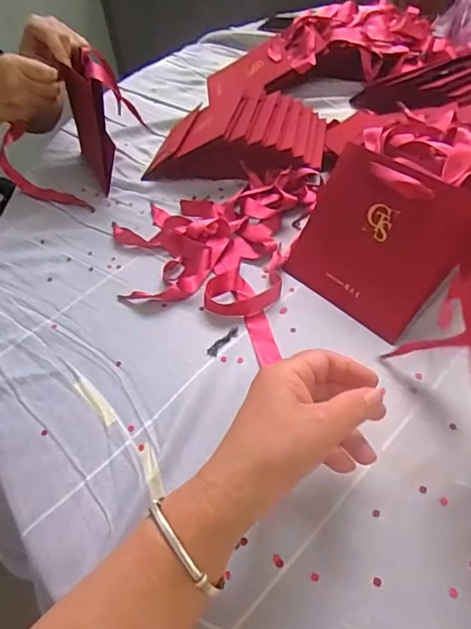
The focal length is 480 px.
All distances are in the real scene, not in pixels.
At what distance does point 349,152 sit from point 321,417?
28.1 centimetres

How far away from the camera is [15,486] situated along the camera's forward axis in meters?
0.37

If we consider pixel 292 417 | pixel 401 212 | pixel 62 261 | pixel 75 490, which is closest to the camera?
pixel 292 417

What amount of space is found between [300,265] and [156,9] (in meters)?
1.39

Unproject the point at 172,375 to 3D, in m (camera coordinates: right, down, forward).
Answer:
(-0.055, 0.054, 0.425)

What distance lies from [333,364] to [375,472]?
95mm

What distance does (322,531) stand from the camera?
1.076 ft

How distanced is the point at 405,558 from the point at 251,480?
0.14 meters

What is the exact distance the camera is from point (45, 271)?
53.9 cm

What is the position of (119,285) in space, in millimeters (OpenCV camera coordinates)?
(-124, -31, 516)

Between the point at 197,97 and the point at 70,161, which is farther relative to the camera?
the point at 197,97

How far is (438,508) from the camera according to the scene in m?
0.33

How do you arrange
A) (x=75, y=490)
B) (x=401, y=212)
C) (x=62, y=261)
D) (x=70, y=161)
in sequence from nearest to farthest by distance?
(x=75, y=490), (x=401, y=212), (x=62, y=261), (x=70, y=161)

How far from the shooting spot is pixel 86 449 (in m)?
0.39

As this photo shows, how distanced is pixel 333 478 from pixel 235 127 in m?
0.43

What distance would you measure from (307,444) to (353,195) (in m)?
0.27

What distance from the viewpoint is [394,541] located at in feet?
1.06

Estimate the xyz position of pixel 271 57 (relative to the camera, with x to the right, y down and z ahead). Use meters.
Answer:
(0.058, -0.410, 0.775)

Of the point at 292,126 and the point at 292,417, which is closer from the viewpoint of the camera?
the point at 292,417

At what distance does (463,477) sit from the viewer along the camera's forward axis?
343mm

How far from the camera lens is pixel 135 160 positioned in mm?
679

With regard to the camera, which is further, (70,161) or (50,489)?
(70,161)

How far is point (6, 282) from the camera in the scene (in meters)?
0.54
